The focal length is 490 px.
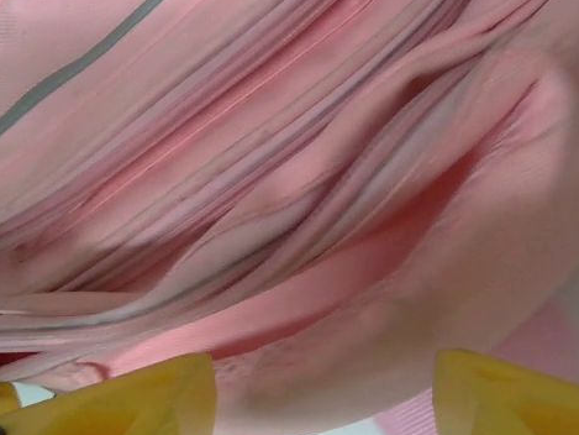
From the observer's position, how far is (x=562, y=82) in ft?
0.381

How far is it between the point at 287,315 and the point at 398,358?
0.110 feet

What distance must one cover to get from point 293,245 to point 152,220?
53 millimetres

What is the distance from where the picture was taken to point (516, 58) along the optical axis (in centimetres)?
11.9

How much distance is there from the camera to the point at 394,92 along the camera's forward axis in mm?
131

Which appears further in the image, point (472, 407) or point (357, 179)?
point (357, 179)

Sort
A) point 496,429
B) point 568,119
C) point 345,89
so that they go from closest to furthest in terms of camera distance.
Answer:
point 496,429
point 568,119
point 345,89

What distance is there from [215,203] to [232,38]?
0.052m

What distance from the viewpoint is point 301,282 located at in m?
0.137

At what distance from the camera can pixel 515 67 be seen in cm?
11.8

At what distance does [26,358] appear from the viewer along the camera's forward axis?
0.516ft

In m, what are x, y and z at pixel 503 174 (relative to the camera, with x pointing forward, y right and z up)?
(0.117, 0.053, 0.011)

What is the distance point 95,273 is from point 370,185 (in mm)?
105

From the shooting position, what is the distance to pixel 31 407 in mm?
74

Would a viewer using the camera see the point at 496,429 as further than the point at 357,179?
No

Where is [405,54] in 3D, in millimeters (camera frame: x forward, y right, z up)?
(134, 33, 46)

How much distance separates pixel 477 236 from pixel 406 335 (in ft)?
0.097

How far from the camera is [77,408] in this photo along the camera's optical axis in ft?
0.240

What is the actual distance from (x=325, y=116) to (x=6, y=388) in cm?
12.7

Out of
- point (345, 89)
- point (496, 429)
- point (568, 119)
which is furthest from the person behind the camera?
point (345, 89)

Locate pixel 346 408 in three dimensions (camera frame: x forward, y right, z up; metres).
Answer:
(0.122, 0.014, -0.047)

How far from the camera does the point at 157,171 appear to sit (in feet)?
0.548

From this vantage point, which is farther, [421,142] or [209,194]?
[209,194]
